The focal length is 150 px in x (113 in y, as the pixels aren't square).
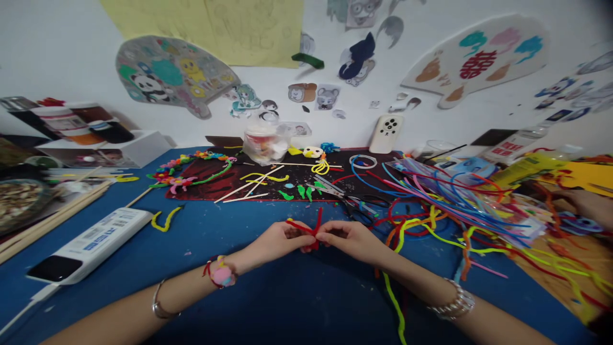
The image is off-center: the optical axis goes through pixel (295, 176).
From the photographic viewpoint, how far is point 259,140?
0.420 meters

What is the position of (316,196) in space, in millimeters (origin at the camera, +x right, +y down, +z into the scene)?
(54, 69, 384)

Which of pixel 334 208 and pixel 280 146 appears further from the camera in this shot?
pixel 280 146

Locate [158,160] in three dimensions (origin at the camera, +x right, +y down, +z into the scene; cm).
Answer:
(-47.4, -7.0, 52.7)

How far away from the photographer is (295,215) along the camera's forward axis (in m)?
0.341

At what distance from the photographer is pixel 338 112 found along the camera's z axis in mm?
495

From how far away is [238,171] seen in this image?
444 mm

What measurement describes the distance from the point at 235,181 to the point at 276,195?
124 mm

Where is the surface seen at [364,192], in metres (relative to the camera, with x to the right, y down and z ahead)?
(0.183, 0.056, 0.399)

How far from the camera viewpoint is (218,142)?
0.581 metres

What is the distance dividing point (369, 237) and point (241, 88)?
22.33 inches

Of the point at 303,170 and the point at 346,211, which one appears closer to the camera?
the point at 346,211

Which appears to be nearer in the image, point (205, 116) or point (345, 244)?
point (345, 244)

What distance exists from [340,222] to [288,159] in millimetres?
331

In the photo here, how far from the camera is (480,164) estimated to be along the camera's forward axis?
0.473 m

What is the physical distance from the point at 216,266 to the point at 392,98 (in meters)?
0.671

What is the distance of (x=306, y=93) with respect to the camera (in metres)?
0.446

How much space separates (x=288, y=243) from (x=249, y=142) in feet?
1.135

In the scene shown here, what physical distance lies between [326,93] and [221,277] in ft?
1.908

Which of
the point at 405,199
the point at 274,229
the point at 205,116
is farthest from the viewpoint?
the point at 205,116

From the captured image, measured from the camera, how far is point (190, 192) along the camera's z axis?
0.383 meters

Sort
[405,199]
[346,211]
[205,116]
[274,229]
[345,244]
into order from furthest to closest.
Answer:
1. [205,116]
2. [405,199]
3. [346,211]
4. [274,229]
5. [345,244]

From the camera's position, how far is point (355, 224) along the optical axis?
24.5 centimetres
